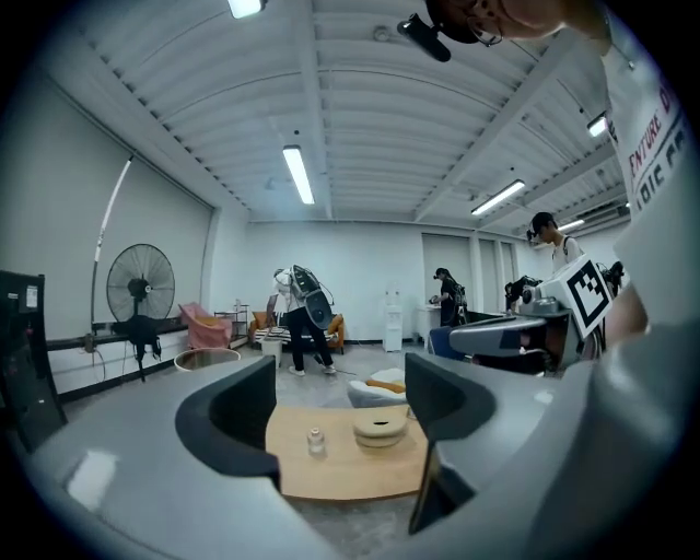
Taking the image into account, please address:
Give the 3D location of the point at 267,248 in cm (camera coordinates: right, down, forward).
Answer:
(-184.7, -65.1, 355.7)

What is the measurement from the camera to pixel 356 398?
109.1 cm

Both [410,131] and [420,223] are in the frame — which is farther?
[420,223]

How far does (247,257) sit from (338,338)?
275.5 cm

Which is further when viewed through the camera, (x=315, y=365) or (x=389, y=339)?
(x=389, y=339)

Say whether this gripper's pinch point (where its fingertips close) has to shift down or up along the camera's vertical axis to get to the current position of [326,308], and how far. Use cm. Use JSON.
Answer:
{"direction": "down", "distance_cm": 34.4}

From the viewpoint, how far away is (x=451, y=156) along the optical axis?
1788mm

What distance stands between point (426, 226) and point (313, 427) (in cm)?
438.7

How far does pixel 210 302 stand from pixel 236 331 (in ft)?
3.145

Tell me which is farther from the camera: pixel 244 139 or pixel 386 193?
pixel 386 193

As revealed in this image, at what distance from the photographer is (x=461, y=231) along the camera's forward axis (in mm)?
3935

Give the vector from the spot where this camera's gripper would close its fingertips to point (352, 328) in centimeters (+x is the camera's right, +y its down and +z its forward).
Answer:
(11.1, 107.8, 336.9)

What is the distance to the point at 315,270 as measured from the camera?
3.585 m

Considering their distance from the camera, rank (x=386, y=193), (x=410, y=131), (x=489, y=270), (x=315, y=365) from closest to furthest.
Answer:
1. (x=410, y=131)
2. (x=315, y=365)
3. (x=386, y=193)
4. (x=489, y=270)

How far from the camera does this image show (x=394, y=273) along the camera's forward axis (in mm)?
3671

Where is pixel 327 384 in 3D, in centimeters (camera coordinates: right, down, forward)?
(-23.5, 129.1, 175.3)

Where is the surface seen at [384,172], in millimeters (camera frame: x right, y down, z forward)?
(587, -1656, 2304)

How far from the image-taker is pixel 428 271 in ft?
12.467

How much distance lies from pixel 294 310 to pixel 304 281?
37.5 centimetres

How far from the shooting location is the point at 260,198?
2.972m

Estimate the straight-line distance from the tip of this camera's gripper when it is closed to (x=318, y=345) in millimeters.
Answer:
2150

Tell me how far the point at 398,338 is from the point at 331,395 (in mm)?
1837

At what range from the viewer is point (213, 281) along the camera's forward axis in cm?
247.3

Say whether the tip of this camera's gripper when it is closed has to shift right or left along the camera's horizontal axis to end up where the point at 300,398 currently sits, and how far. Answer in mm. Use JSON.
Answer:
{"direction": "left", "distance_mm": 490}

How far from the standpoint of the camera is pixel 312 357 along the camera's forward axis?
2.606m

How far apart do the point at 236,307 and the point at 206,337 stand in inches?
49.62

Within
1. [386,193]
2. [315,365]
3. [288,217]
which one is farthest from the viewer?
[288,217]
